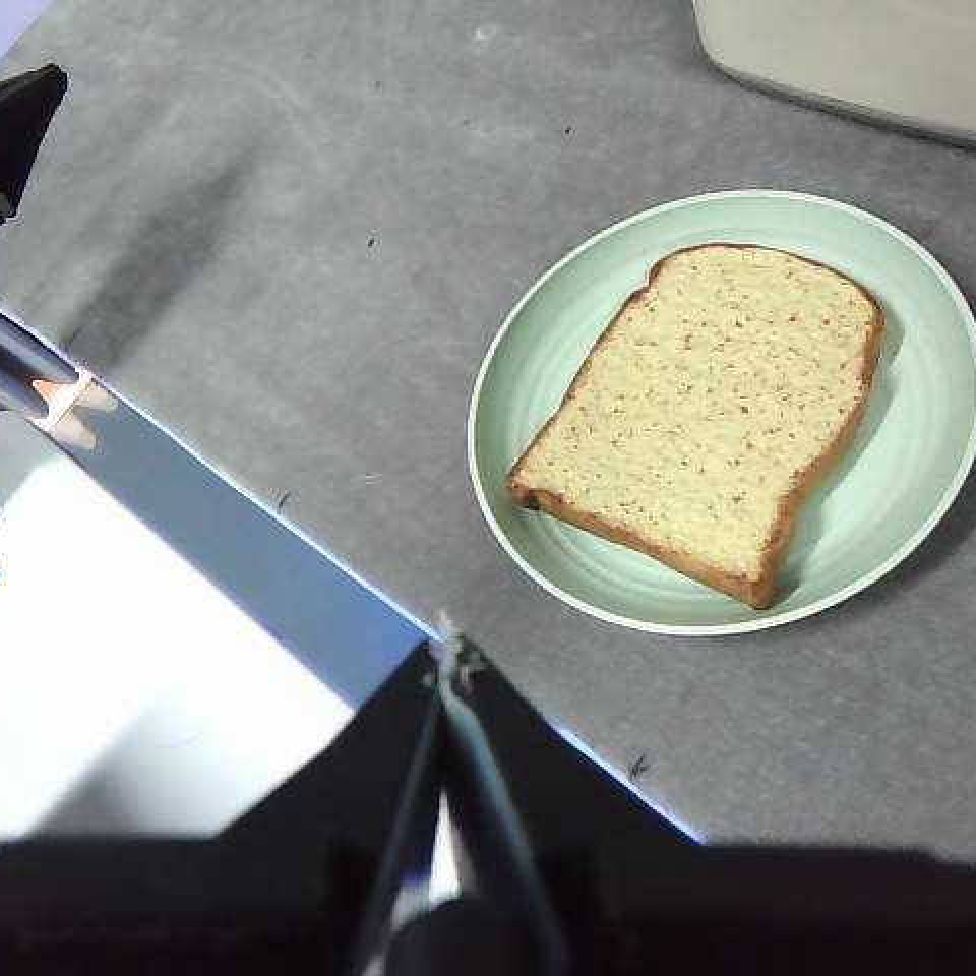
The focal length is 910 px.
Quick check: width of the bread? Give it in millimeters. A rough figure will do.
110 millimeters

distance from camera to the pale green plate? Give it in millimeters. A rough figure will do.
347 millimeters

